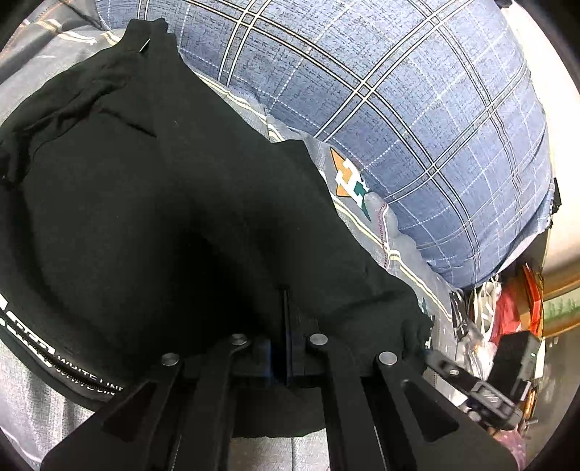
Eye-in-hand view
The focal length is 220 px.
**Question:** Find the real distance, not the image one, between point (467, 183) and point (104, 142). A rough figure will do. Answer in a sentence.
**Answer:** It's about 46cm.

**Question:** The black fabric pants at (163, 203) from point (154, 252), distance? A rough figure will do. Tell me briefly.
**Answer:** Straight line: 3cm.

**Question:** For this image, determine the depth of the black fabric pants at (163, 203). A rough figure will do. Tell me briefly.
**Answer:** Estimated at 12cm.

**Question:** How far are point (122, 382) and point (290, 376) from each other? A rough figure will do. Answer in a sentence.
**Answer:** That's roughly 9cm.

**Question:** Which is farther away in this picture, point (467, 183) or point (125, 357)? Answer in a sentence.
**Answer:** Point (467, 183) lies farther out.

